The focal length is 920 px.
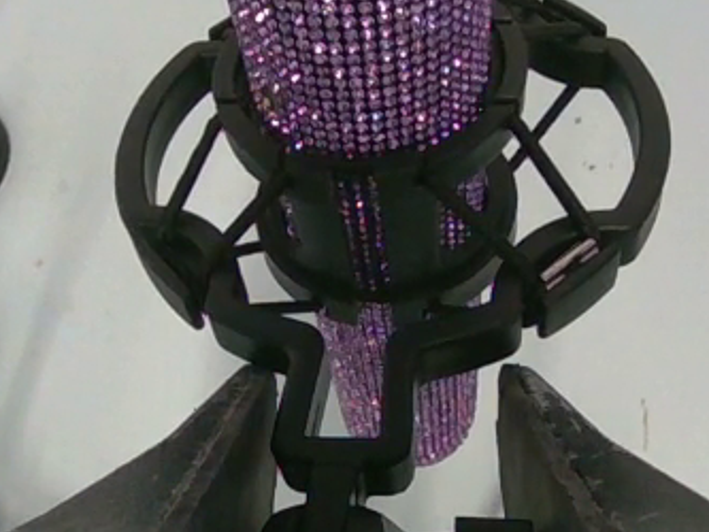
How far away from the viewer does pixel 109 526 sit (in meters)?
0.084

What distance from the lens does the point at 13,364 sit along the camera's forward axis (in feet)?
1.620

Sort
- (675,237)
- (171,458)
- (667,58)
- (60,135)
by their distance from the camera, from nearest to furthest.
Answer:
(171,458) → (675,237) → (667,58) → (60,135)

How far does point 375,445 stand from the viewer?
0.127m

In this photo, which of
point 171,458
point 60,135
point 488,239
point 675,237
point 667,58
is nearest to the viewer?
point 171,458

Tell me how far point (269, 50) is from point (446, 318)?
50 mm

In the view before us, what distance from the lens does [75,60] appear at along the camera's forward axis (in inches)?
23.62

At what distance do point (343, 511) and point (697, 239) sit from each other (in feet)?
1.314

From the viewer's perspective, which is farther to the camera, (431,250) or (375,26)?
(431,250)

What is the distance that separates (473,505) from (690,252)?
0.574 feet

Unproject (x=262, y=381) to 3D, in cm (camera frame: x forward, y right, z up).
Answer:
(13.6, -1.3, -1.7)

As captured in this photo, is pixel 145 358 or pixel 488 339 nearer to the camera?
pixel 488 339

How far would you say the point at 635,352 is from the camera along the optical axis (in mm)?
448

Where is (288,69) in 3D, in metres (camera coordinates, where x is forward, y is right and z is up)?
(0.136, -0.010, 0.029)

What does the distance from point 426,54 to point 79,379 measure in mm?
392

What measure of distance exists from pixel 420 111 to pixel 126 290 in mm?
391

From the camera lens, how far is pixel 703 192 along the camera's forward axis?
0.486 m

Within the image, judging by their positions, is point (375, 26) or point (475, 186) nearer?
point (375, 26)

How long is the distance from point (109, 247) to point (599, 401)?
0.280 m

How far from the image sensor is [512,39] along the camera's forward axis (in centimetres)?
15.5

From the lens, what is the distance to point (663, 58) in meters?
0.534

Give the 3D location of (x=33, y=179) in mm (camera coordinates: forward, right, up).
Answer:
(555, -191, 51)

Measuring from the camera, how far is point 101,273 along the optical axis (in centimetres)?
51.5
